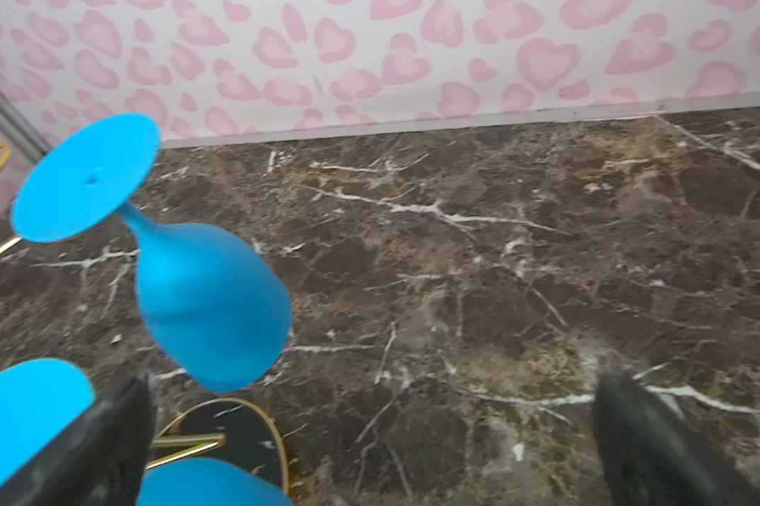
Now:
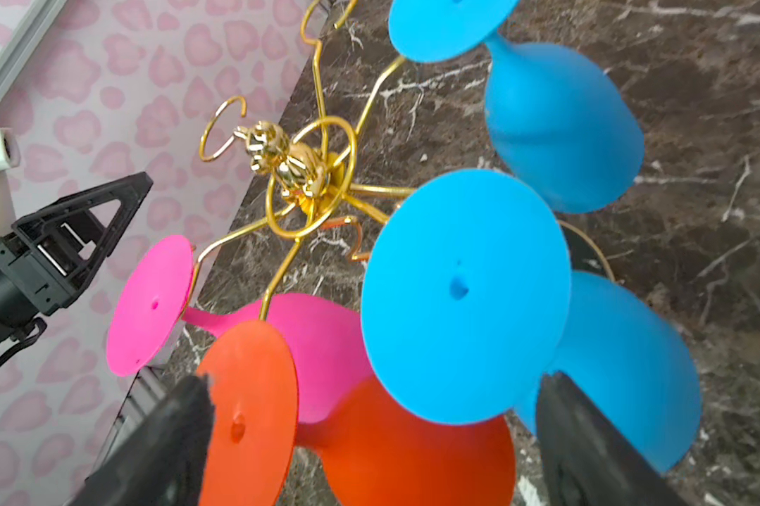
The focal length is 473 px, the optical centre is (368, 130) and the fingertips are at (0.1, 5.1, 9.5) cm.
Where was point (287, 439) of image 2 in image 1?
out of view
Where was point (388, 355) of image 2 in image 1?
out of view
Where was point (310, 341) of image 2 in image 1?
out of view
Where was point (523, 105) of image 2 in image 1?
[169, 284]
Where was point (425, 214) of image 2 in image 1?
out of view
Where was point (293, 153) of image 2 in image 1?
out of view
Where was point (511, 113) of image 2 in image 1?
[157, 292]
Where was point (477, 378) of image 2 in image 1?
out of view
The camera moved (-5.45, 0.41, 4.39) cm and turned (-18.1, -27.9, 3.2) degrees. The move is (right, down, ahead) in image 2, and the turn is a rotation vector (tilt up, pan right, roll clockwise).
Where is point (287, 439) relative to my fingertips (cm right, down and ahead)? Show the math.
In image 1: out of view, so can't triangulate
Estimated depth ≈ 18.1 cm
Right of the camera ≈ -3.1 cm
Down from the camera ≈ 11.0 cm
From the fingertips = (right, down, depth) − fingertips = (-3.1, 11.0, 18.1) − (0.1, 5.1, 9.5) = (-3.2, 5.9, 8.6) cm
If I closed now, would that point be between the fingertips? no
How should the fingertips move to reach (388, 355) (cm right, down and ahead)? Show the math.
In image 1: out of view, so can't triangulate
Estimated depth ≈ 15.9 cm
Right of the camera ≈ 0.7 cm
Down from the camera ≈ 7.1 cm
From the fingertips = (right, down, depth) − fingertips = (0.7, 7.1, 15.9) − (0.1, 5.1, 9.5) = (0.6, 2.0, 6.4) cm
If I closed now, would that point be between the fingertips? no
